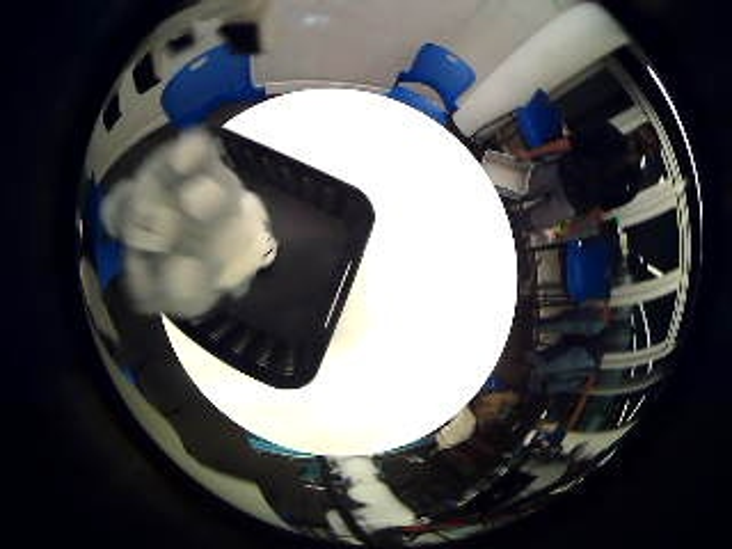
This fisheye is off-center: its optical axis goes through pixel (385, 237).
How much greater is the camera distance to the spot at pixel <385, 364> than to the spot at pixel <248, 339>? (in millimeters) Use a full sentence. -> The distance from the camera to the spot at pixel <385, 364> exceeds that to the spot at pixel <248, 339> by 113 mm.
distance from camera to the spot at pixel <440, 179>? (in millimeters) Use a full sentence. -> The image puts the spot at pixel <440, 179> at a depth of 482 mm.
Compute the depth of the spot at pixel <406, 113> in camera coordinates. (in millimeters) Use a full sentence. -> Along the camera's viewing axis, the spot at pixel <406, 113> is 504 mm out.
Can you tell how far the spot at pixel <444, 154> is from the camera? (in millimeters) Use a full sentence. -> Seen from the camera, the spot at pixel <444, 154> lies at a depth of 518 mm.
what depth is the spot at pixel <380, 378> at
(in millimeters) Tell me briefly. -> The depth of the spot at pixel <380, 378> is 301 mm.
